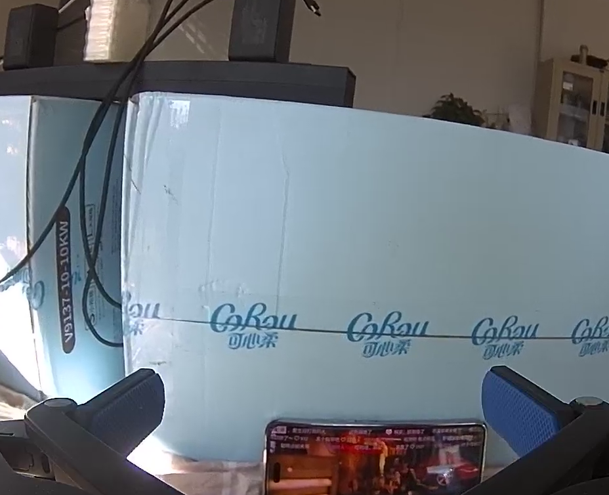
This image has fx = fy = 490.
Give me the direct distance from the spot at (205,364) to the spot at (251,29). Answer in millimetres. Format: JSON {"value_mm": 246}
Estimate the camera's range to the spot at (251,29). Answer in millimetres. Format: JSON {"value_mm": 345}
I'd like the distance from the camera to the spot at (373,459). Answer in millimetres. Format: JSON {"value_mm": 318}
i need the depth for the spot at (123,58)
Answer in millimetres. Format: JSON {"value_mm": 349}
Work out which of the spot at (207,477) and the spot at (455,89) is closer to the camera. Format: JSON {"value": "spot at (207,477)"}
